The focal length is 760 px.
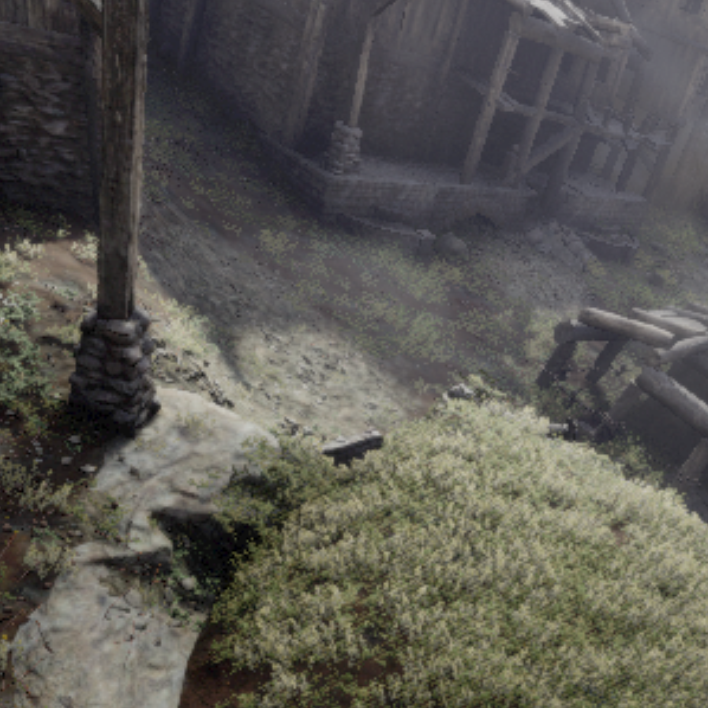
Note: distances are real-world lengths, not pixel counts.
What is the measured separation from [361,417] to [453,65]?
14667 millimetres

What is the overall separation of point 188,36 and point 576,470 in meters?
20.2

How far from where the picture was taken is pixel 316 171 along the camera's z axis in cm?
2180

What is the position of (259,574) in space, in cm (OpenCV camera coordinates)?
(-92, 225, 777)

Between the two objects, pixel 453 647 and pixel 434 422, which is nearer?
pixel 453 647

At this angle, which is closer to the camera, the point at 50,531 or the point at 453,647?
the point at 453,647

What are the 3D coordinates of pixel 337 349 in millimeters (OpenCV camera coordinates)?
(-231, -12, 17366)

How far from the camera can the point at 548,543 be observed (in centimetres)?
788

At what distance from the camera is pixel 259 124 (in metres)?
23.8

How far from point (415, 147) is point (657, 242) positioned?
11985 mm

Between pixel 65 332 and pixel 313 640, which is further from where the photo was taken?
pixel 65 332

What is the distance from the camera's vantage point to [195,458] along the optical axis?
367 inches

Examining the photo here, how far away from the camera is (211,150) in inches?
900

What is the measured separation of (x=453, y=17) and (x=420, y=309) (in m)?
9.96

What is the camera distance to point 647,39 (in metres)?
34.1

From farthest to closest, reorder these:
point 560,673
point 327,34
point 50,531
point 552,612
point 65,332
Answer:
point 327,34
point 65,332
point 50,531
point 552,612
point 560,673

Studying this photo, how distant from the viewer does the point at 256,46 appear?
77.7 ft

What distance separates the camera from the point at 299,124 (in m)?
22.8

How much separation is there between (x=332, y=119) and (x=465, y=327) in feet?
24.9

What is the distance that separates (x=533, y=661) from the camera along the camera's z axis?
6.62 meters

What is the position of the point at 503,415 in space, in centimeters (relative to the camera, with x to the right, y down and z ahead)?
(225, 93, 1110)

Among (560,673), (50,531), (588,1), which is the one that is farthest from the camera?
(588,1)

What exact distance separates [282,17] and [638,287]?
47.1ft
